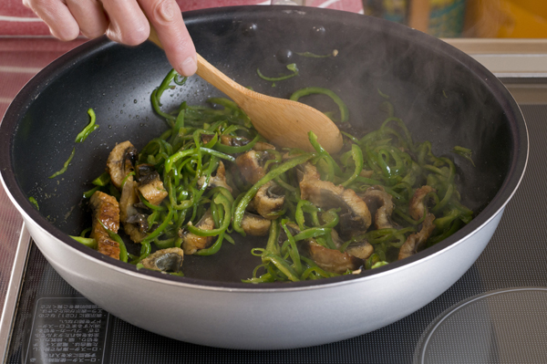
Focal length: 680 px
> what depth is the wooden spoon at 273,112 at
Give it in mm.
~389 millimetres
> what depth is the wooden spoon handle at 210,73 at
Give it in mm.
~377 millimetres
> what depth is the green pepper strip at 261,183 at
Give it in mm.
~377 millimetres
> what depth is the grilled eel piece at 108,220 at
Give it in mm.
~358 millimetres
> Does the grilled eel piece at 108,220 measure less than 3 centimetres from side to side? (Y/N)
Y
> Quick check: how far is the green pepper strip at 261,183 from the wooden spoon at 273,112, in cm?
~4.3 centimetres
